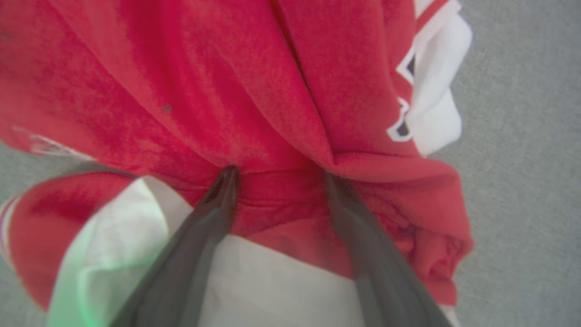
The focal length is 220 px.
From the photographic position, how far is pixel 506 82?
0.086 metres

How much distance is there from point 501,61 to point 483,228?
0.233 ft

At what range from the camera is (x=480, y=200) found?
93 mm

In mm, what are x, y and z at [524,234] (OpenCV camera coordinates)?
(111, 37, 98)

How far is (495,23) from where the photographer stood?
0.083 meters

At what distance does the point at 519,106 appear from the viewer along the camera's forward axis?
8.8 cm

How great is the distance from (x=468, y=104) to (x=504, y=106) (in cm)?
1.7

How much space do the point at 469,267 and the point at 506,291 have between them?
0.031 metres

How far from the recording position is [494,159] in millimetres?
90

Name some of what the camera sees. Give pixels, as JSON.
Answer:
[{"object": "garment", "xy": [205, 91]}]

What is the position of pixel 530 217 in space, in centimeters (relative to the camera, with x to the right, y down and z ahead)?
(11.3, 2.9, 9.7)

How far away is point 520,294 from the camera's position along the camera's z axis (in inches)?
4.10

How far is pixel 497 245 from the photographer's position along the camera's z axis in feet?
0.319

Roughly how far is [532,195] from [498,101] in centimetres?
4.8

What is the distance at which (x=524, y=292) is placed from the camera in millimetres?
104
